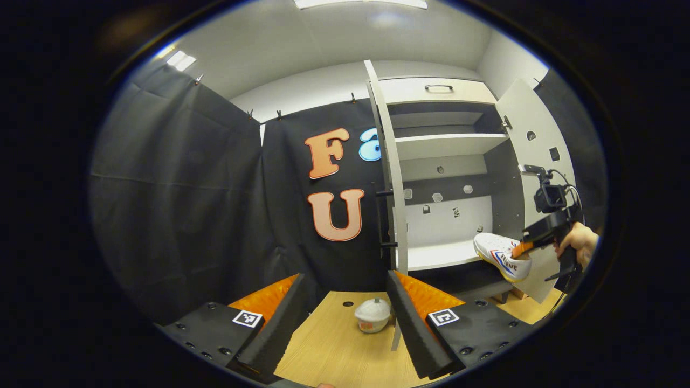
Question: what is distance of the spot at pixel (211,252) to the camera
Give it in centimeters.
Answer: Approximately 52.9 centimeters

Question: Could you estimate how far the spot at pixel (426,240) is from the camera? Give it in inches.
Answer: Approximately 27.9 inches

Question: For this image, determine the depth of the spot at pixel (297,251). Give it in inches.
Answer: Approximately 37.8 inches

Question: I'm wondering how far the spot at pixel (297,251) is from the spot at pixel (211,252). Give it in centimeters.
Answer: Approximately 52.9 centimeters

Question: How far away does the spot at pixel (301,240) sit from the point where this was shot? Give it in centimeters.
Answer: Approximately 99.3 centimeters

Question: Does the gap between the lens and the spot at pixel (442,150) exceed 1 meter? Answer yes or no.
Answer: No

